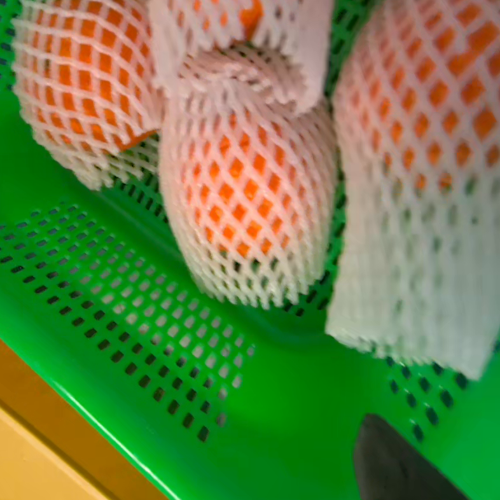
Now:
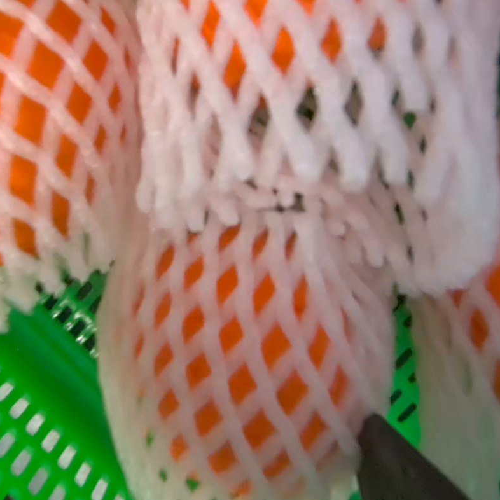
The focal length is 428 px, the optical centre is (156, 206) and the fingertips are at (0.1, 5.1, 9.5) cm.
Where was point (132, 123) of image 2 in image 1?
[154, 59]
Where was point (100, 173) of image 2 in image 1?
[142, 86]
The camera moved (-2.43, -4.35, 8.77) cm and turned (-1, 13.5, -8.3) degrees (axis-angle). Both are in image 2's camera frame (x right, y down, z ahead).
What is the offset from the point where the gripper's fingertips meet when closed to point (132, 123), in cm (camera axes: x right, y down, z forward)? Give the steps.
Match in image 1: (154, 59)
Lens distortion: small, but non-square pixels can throw off triangulation
Depth by eye ≈ 9.0 cm
Right of the camera ≈ -0.5 cm
Down from the camera ≈ -1.6 cm
Offset = (right, down, depth) − fingertips = (-0.5, -1.6, 9.0) − (0.1, 5.1, 9.5) = (-0.6, -6.7, -0.5) cm
If I closed now, would that point be between the fingertips? no
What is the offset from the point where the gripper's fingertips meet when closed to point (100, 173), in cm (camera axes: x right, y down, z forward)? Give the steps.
Match in image 1: (142, 86)
Lens distortion: small, but non-square pixels can throw off triangulation
Depth by eye ≈ 8.7 cm
Right of the camera = (x − centre x) × depth ÷ focal length = (100 − 156) × 8.7 ÷ 428 = -1.1 cm
Down from the camera = (y − centre y) × depth ÷ focal length = (173 − 206) × 8.7 ÷ 428 = -0.7 cm
Offset = (right, down, depth) − fingertips = (-1.1, -0.7, 8.7) − (0.1, 5.1, 9.5) = (-1.2, -5.8, -0.8) cm
If I closed now, would that point be between the fingertips? no
